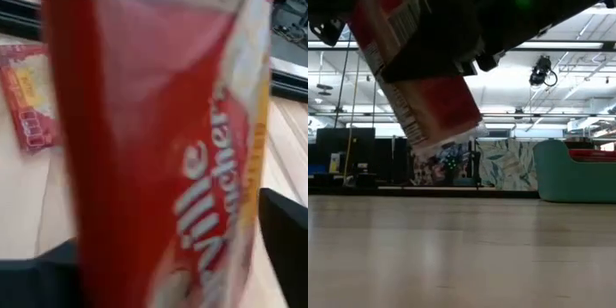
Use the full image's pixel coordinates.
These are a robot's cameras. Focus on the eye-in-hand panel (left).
Query: Estimate the sideways and vertical offset of the bag at pixel (165,148) from the gripper's line of sight. Answer in centimetres. Format: JSON Positive means right and down.
Result: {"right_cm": -1.4, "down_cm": -3.5}
Query: Report the depth value at the bag at pixel (165,148). Answer in centimetres. Format: JSON
Result: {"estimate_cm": 5.9}
